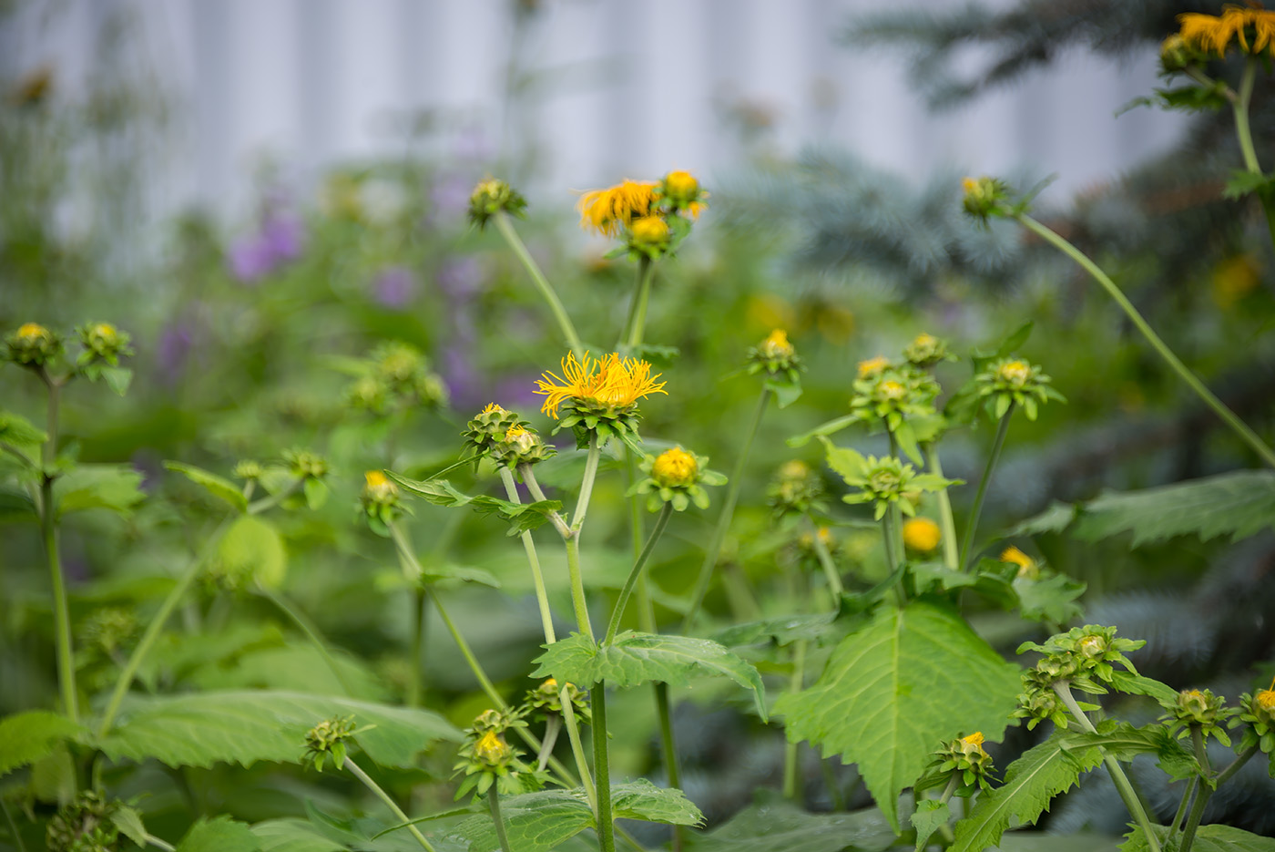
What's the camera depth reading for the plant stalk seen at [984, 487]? 564 millimetres or so.
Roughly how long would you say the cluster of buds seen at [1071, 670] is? 61 millimetres or so.
